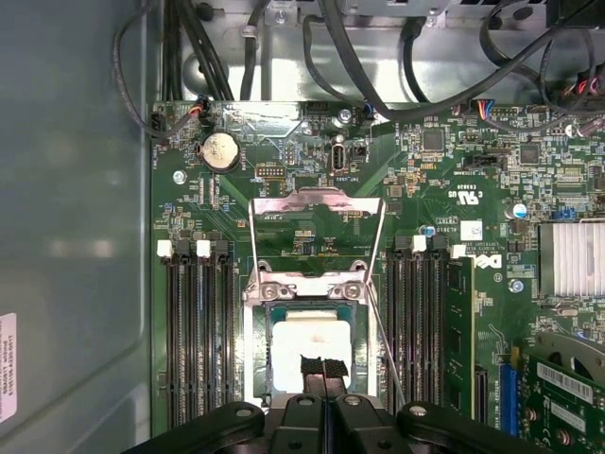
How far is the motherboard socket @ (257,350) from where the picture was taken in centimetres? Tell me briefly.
About 21.3 cm.
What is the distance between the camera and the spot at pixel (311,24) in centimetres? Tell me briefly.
About 23.2 cm.
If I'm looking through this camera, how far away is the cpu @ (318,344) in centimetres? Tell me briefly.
Around 20.3 cm.
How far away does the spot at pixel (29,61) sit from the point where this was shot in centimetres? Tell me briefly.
11.7 cm, roughly.
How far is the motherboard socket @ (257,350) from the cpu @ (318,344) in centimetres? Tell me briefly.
Somewhere around 3.6 cm.
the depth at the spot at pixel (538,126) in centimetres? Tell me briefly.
21.1 cm.
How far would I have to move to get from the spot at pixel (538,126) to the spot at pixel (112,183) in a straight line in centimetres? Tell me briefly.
It's about 23.0 cm.
